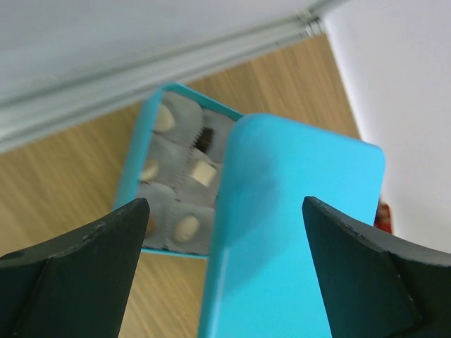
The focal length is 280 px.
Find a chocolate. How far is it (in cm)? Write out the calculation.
Location: (203, 171)
Opposite edges: (197, 181), (209, 164)
Apparent span = √((209 - 197)² + (181 - 164)²) = 21 px
Actual span ≈ 2.6 cm
Distance = focal length · actual span / apparent span = 280 · 2.6 / 21 = 34.7 cm
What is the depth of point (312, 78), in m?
0.53
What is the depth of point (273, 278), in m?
0.18
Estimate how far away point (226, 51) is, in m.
0.42
